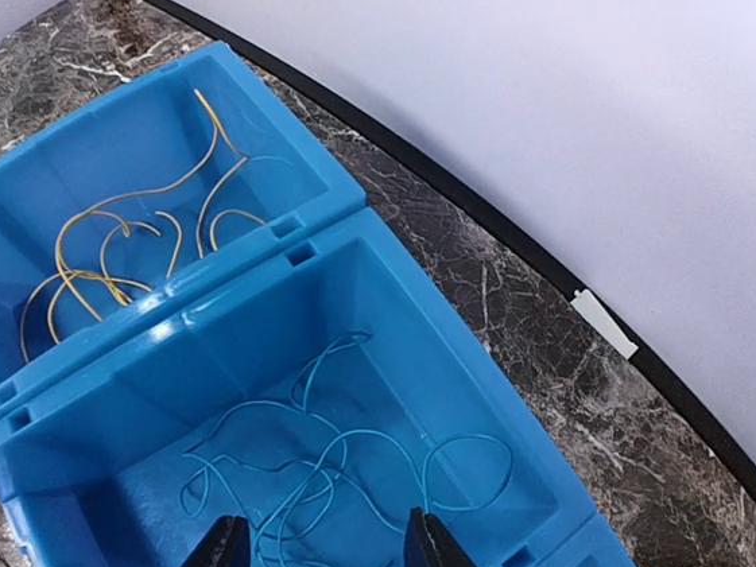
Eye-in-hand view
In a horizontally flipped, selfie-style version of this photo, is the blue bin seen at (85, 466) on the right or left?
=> Right.
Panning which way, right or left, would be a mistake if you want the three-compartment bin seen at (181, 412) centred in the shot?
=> Right.
